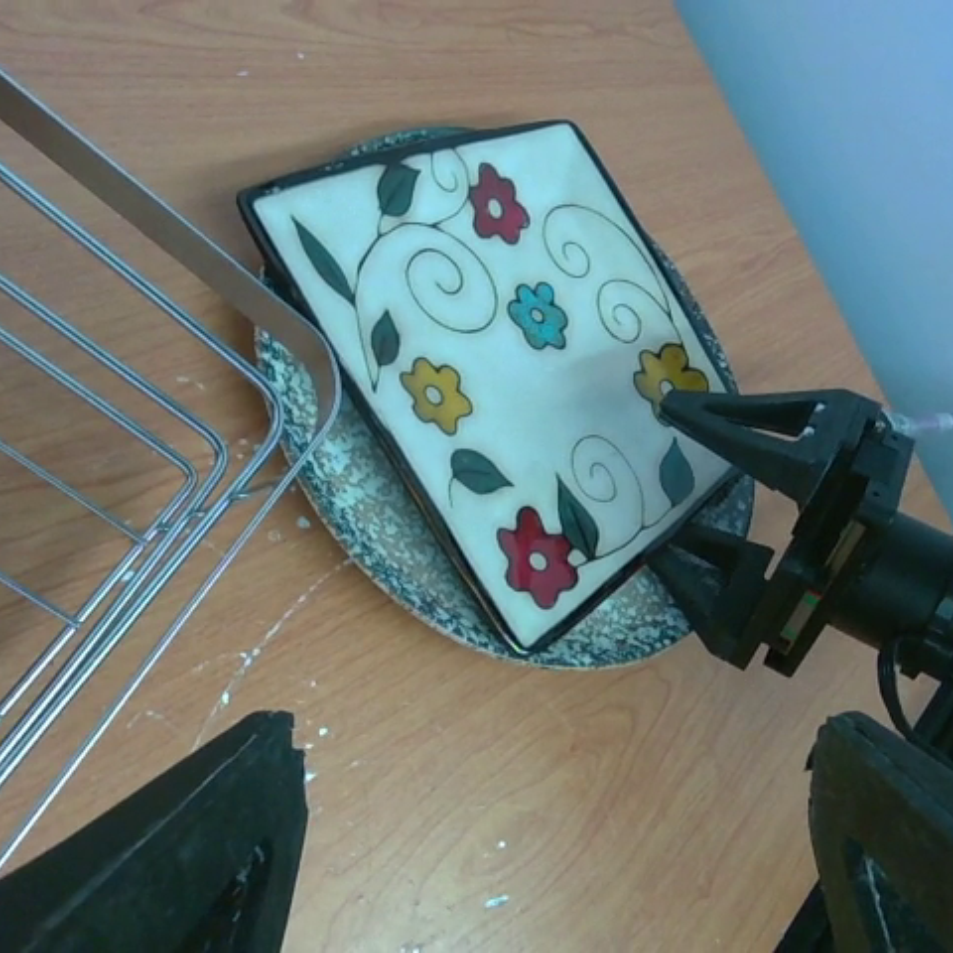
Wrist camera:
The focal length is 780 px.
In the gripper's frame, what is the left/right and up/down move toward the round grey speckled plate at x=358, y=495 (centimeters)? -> 7.7 centimeters to the left, 6.1 centimeters down
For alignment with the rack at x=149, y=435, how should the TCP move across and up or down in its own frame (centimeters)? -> 14.1 centimeters to the left, 2.7 centimeters down
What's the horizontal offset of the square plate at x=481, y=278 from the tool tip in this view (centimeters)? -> 3.6 centimeters to the left
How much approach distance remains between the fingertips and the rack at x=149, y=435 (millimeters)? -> ~176 millimeters
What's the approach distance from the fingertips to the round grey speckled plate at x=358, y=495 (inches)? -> ~7.8 inches
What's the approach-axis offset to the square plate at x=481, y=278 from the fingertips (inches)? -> ~11.6 inches
